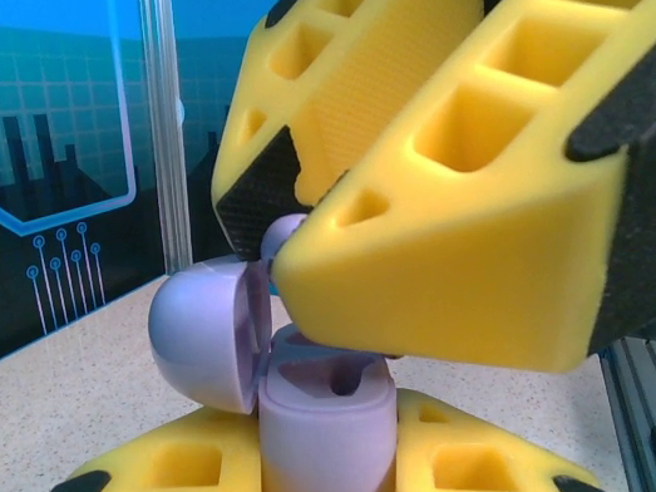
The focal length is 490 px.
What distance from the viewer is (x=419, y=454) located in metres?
0.070

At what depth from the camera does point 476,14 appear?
0.082 m

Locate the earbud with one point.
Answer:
(282, 237)

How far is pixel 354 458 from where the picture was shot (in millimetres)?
63

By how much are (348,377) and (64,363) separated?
25.33 inches

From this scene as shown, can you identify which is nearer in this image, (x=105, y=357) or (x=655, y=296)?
(x=655, y=296)

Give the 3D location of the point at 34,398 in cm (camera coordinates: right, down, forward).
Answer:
(-32.8, 17.0, 53.8)

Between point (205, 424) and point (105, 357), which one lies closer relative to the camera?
point (205, 424)

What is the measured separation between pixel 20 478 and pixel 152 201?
52.8cm

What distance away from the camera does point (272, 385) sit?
0.068 meters

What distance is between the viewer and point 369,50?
72mm

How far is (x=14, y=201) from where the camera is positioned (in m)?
0.633

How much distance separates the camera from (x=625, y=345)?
25.53 inches

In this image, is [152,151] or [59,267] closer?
[59,267]

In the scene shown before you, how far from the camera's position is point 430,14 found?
0.249ft

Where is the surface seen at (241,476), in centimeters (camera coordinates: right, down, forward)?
(-1.2, 3.1, 6.7)

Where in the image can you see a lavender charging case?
(329,443)

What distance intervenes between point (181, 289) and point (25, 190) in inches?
27.44

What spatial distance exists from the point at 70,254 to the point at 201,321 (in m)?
0.755
